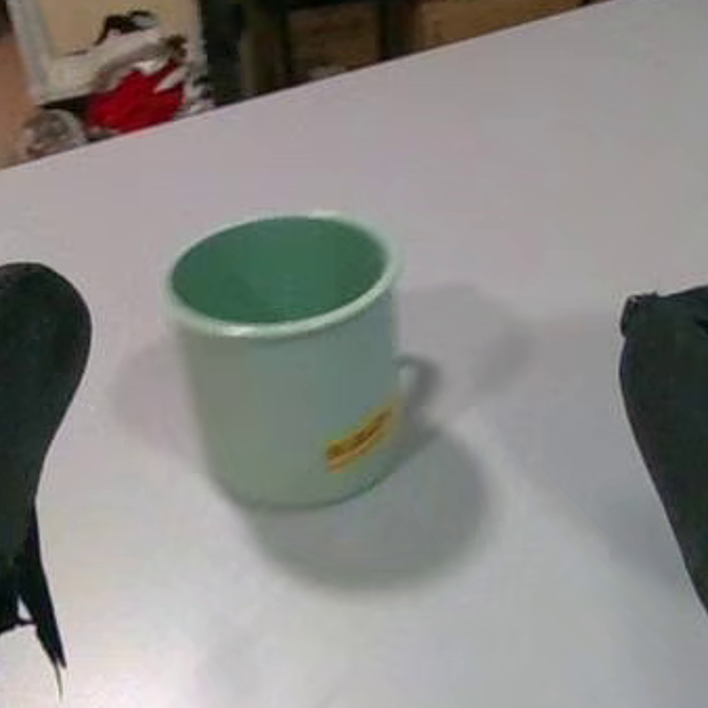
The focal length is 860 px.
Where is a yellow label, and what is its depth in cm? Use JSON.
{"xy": [361, 438], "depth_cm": 29.3}
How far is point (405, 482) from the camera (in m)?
0.310
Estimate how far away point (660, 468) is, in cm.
9.3
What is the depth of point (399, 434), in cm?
33.2
